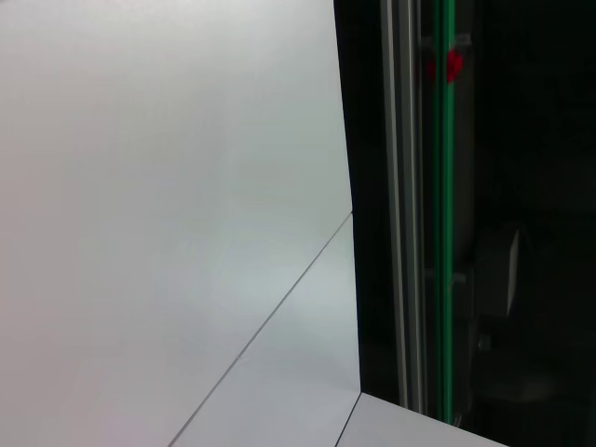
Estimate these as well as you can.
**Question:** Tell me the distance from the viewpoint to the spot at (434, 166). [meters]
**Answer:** The spot at (434, 166) sits 2.125 m from the camera.

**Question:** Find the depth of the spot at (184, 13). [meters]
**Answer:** From where the picture was taken, the spot at (184, 13) is about 0.466 m away.

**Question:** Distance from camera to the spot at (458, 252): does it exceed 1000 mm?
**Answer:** Yes

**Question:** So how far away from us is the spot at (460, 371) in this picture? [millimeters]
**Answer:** The spot at (460, 371) sits 3027 mm from the camera.

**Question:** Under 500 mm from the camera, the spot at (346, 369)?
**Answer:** No

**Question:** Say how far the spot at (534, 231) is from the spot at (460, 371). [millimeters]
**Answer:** Measured in 3D, the distance from the spot at (534, 231) to the spot at (460, 371) is 886 mm.

